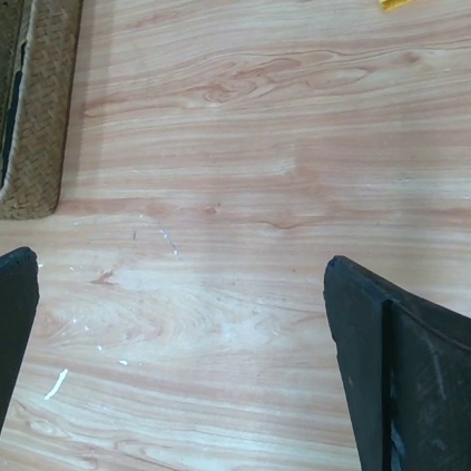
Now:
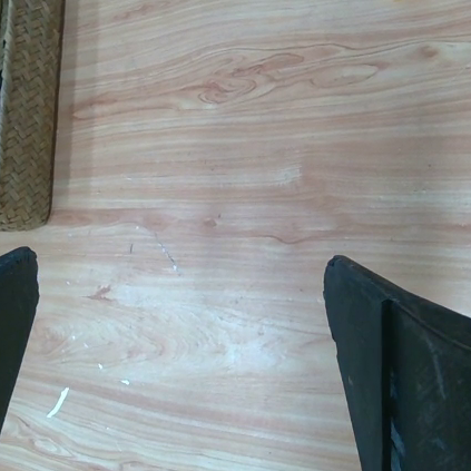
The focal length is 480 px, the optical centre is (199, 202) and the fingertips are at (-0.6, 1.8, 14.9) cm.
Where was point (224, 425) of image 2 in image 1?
[218, 400]
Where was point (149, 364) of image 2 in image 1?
[147, 344]
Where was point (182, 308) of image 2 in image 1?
[181, 291]
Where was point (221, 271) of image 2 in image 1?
[219, 254]
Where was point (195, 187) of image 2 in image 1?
[197, 178]
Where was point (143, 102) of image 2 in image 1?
[151, 101]
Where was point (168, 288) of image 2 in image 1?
[168, 272]
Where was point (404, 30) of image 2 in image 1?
[390, 39]
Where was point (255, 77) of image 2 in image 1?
[256, 79]
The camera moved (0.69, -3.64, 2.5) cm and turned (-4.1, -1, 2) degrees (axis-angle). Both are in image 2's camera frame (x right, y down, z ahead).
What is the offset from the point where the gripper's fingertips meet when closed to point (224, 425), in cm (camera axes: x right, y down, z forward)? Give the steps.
Same point in image 1: (218, 400)
Lens distortion: small
Corrected for the turn = (218, 400) rotated by (4.1, 1, -2) degrees = (232, 360)
Shift in y = 360 - 425 = -65 px
Pixels from centre = 360 - 202 = 158 px
Depth = (focal length * move down - pixels from centre * move ahead) / shift = (480 * (-3.64) - 158 * 2.5) / (-65) = (-1747.2 - 395) / (-65) = -2142.2 / (-65) = 33.0 cm
Right of the camera = (x - centre x) * depth / focal length = (224 - 199) * 33.0 / 480 = 1.7 cm
Down from the camera = (y - centre y) * depth / focal length = (425 - 202) * 33.0 / 480 = 15.3 cm
From the fingertips = (right, down, depth) - fingertips = (1.7, 15.3, 33.0) - (-0.6, 1.8, 14.9) = (2.3, 13.5, 18.1) cm
Between the fingers? no
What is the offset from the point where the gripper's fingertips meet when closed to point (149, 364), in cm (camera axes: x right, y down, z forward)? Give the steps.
Same point in image 1: (147, 344)
Lens distortion: small
Corrected for the turn = (147, 344) rotated by (4.1, 1, -2) degrees = (161, 309)
Shift in y = 309 - 364 = -55 px
Pixels from centre = 309 - 202 = 107 px
Depth = (focal length * move down - pixels from centre * move ahead) / shift = (480 * (-3.64) - 107 * 2.5) / (-55) = (-1747.2 - 267.5) / (-55) = -2014.7 / (-55) = 36.6 cm
Right of the camera = (x - centre x) * depth / focal length = (149 - 199) * 36.6 / 480 = -3.8 cm
Down from the camera = (y - centre y) * depth / focal length = (364 - 202) * 36.6 / 480 = 12.4 cm
From the fingertips = (right, down, depth) - fingertips = (-3.8, 12.4, 36.6) - (-0.6, 1.8, 14.9) = (-3.2, 10.6, 21.7) cm
Between the fingers? no
